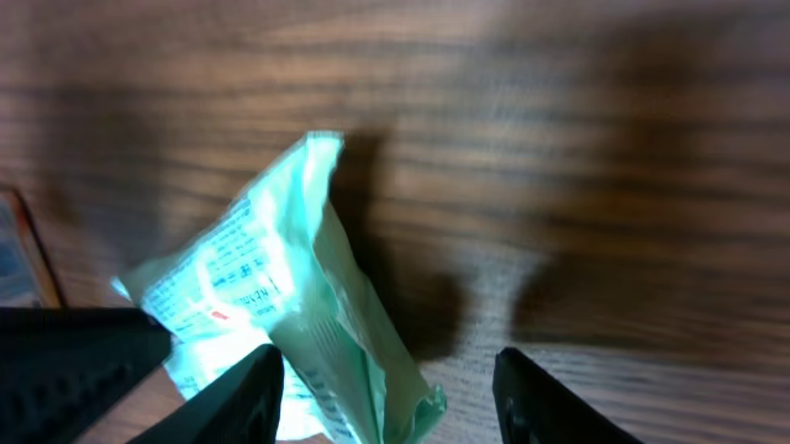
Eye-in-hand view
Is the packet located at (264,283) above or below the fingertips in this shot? above
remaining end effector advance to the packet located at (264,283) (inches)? 0.5
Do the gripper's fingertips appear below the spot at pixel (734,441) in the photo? no
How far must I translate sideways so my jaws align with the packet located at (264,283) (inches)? left by 1.3
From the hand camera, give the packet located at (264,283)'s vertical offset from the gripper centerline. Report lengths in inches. up by 0.6
